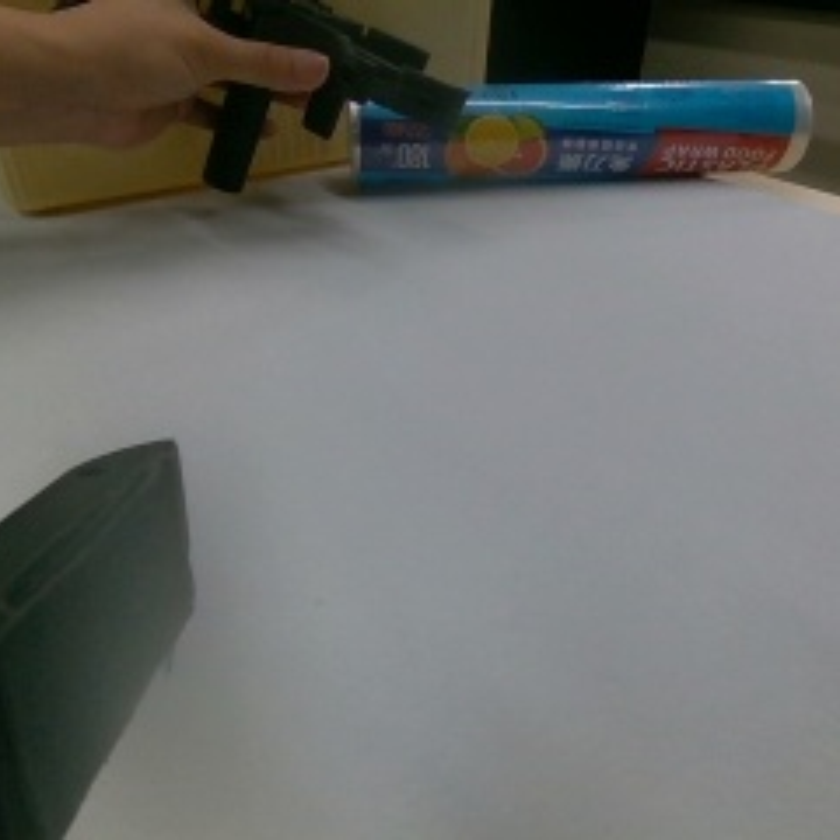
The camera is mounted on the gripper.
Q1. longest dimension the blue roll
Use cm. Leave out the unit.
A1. 30

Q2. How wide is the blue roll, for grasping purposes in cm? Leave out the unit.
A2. 6

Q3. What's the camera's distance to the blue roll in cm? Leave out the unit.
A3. 48

